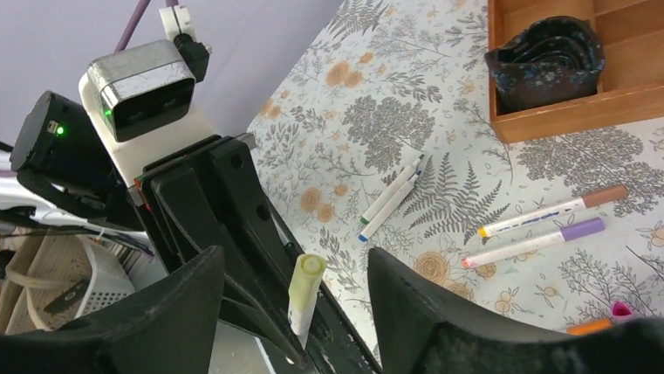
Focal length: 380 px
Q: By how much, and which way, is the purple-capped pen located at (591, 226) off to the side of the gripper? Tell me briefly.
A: Around 25.6 centimeters right.
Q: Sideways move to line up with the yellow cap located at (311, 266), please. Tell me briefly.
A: 0.6 centimeters right, approximately.
